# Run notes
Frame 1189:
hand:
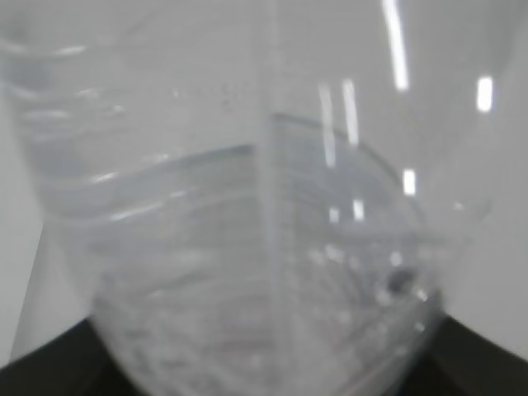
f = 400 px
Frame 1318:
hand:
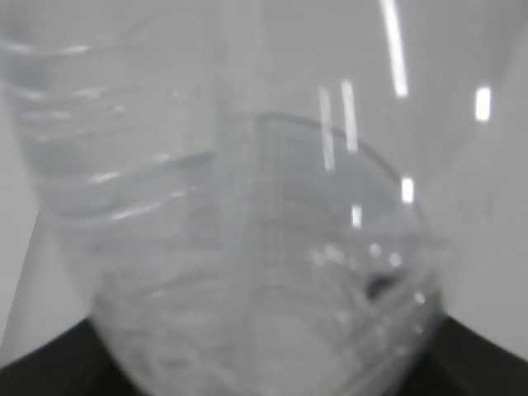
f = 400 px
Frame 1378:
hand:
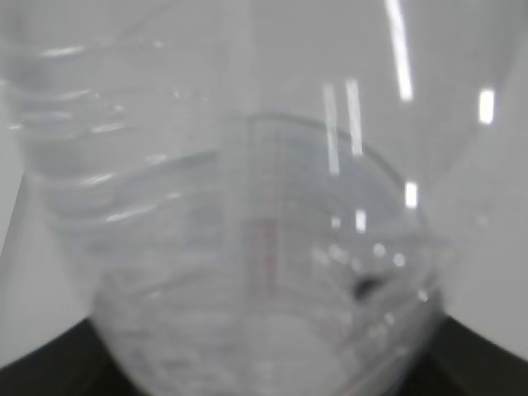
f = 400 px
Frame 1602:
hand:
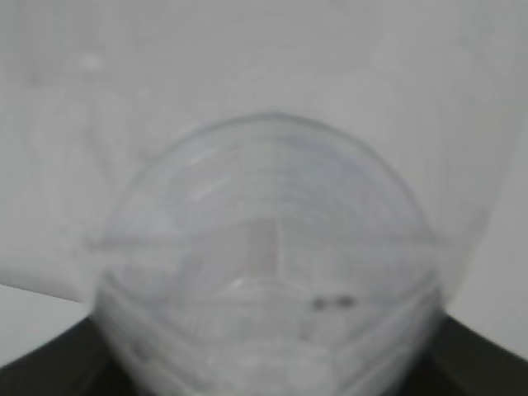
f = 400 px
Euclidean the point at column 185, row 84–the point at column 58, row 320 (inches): 10.6
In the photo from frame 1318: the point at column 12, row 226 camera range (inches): 16.9
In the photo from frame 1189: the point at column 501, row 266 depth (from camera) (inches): 13.7
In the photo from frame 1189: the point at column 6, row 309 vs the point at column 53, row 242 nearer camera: point at column 6, row 309
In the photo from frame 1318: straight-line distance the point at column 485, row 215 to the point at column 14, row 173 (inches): 18.8
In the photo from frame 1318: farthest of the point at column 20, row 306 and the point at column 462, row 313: point at column 20, row 306
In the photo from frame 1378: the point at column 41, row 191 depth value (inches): 18.4
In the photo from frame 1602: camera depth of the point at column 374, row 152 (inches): 13.3
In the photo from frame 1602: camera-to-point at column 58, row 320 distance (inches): 16.1
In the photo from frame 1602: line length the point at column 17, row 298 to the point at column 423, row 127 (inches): 17.0
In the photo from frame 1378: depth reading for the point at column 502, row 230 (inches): 14.4
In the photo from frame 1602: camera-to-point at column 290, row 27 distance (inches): 12.8
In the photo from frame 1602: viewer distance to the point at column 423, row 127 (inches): 13.0
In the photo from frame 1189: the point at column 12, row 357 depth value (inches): 16.4
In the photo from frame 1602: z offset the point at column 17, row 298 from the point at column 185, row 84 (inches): 3.7
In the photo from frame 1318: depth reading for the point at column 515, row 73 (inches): 16.2
